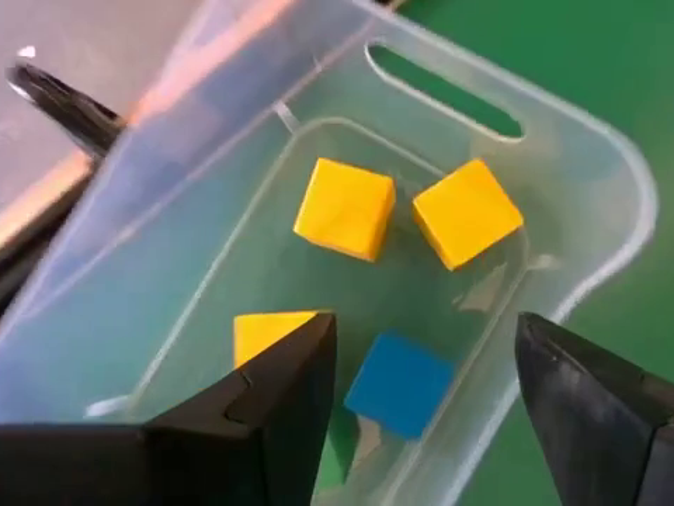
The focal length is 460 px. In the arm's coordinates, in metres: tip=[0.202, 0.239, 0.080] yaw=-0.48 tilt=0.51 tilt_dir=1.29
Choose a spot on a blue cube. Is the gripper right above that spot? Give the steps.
Blue cube: at (400, 387)
Where the gripper would land: (436, 332)
Gap right in the picture: about -0.011 m
Gap up in the picture: about -0.017 m
Picture right, in the arm's axes = (cos(yaw), sin(yaw)) = (cos(-0.48), sin(-0.48)) = (0.887, -0.462)
Picture up, in the arm's axes = (-sin(yaw), cos(yaw)) = (0.462, 0.887)
Move = gap right * picture right + gap up * picture up = -0.011 * (0.887, -0.462) + (-0.017) * (0.462, 0.887) = (-0.018, -0.010) m
Goal = tip + move = (0.202, 0.239) + (-0.018, -0.010) = (0.184, 0.229) m
Length of the move = sqrt((-0.018)^2 + (-0.010)^2) = 0.021 m
Lined up (within 0.02 m)? 0.021 >= 0.02, so no
